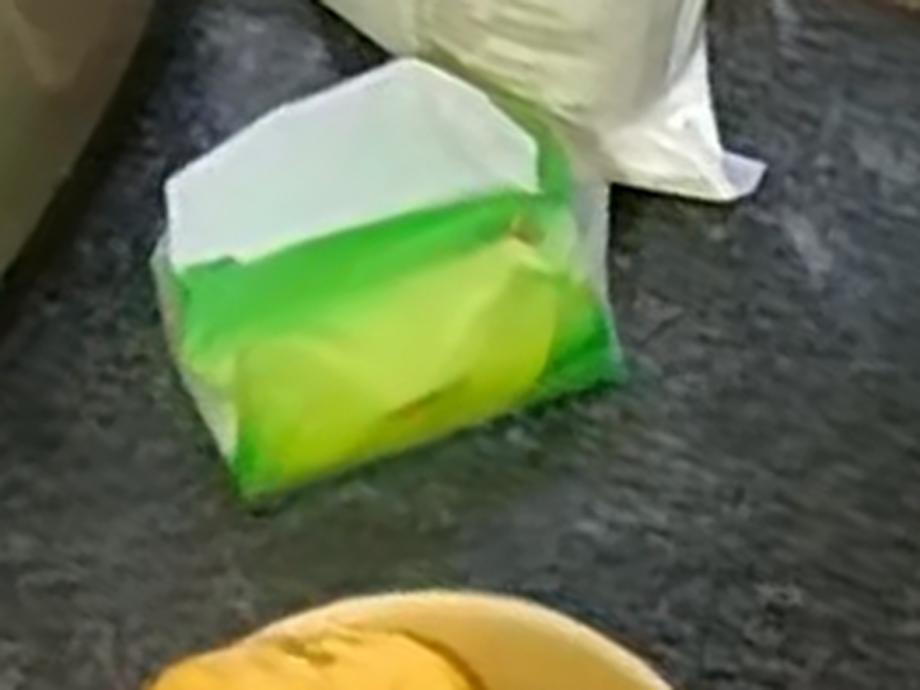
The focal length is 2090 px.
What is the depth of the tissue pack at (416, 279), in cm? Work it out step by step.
Endpoints: (166, 338), (604, 186)
Real size ≈ 15.6 cm
Apparent size = √((604 - 166)² + (338 - 186)²) = 464 px
Depth = focal length · real size / apparent size = 2090 · 15.6 / 464 = 70.3 cm
